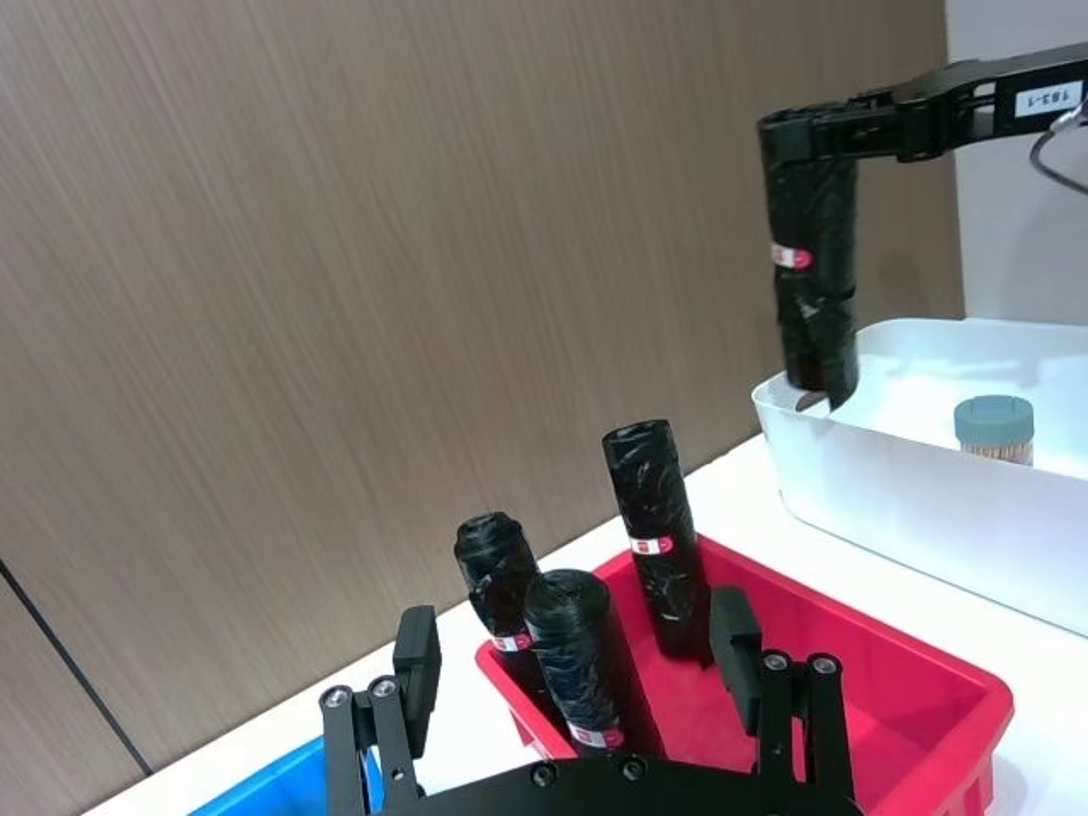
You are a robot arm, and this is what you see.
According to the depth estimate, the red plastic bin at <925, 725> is 34.4 centimetres from the camera.
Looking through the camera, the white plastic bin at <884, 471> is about 45.8 centimetres away.
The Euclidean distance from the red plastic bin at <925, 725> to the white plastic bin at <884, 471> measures 16.8 centimetres.
